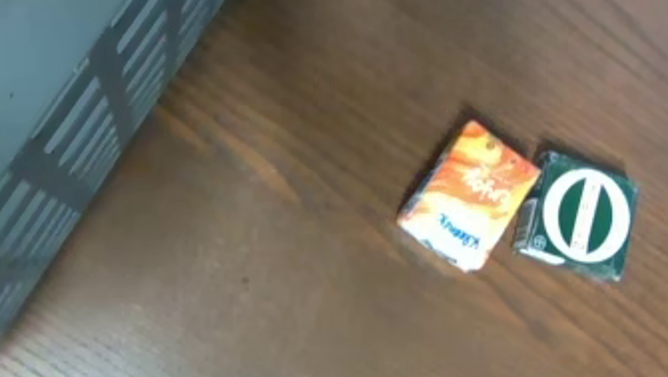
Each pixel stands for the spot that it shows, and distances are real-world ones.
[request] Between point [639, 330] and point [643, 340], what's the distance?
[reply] 0.007 m
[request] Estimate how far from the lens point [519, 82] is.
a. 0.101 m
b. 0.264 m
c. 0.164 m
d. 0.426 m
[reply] d. 0.426 m
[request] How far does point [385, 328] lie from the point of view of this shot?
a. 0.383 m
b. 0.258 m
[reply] a. 0.383 m
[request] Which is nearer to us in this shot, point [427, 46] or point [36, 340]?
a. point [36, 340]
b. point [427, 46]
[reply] a. point [36, 340]
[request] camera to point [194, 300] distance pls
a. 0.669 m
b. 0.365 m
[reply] b. 0.365 m
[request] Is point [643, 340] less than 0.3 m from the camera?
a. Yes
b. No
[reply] b. No
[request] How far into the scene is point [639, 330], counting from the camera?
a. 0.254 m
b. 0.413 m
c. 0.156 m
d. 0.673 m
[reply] b. 0.413 m
